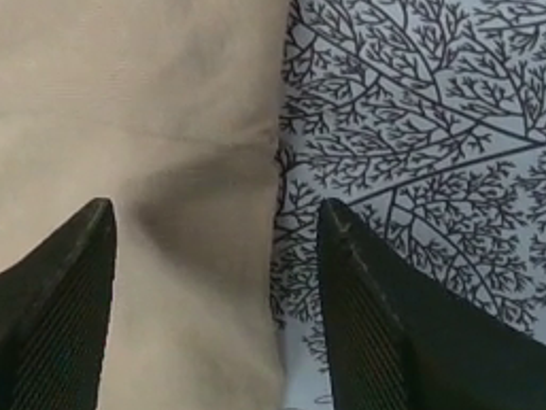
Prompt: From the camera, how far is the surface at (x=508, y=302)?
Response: approx. 15.9 centimetres

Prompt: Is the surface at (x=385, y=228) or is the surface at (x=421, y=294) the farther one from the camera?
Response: the surface at (x=385, y=228)

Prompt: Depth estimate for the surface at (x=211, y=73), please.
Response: approx. 15.8 centimetres

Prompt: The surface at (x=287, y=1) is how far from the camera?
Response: approx. 14.7 centimetres

